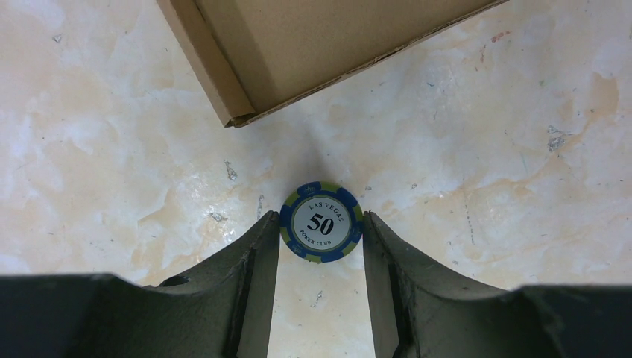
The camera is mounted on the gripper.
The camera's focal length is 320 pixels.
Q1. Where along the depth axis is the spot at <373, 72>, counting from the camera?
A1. 145 mm

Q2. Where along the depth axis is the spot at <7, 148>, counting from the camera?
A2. 160 mm

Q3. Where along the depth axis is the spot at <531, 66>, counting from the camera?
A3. 142 mm

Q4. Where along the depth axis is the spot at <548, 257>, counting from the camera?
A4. 162 mm

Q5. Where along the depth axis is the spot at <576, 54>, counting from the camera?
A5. 140 mm

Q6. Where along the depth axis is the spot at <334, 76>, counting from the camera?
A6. 145 mm

